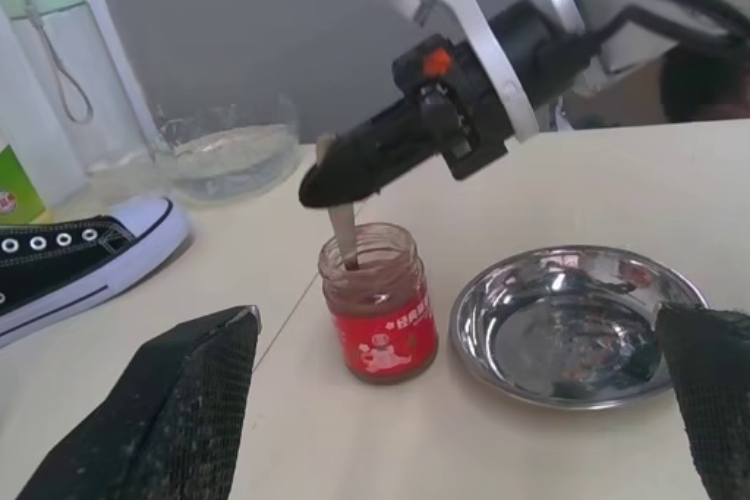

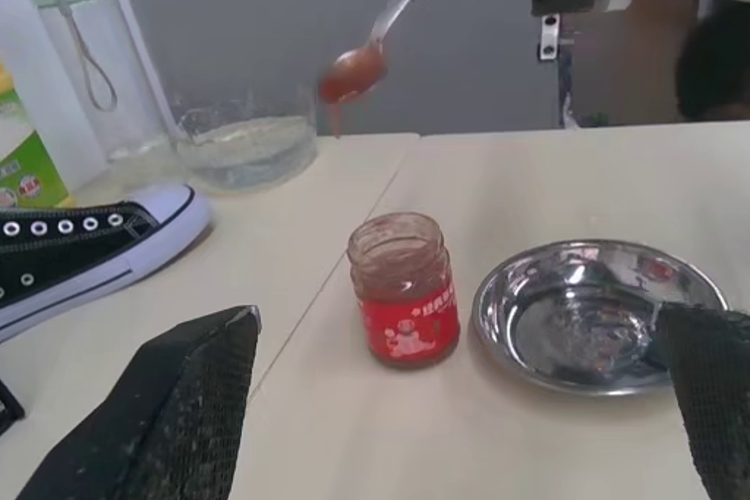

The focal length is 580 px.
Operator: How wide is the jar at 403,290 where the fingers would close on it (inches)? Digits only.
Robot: 2.1
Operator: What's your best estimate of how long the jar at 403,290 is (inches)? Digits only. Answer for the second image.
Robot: 3.6
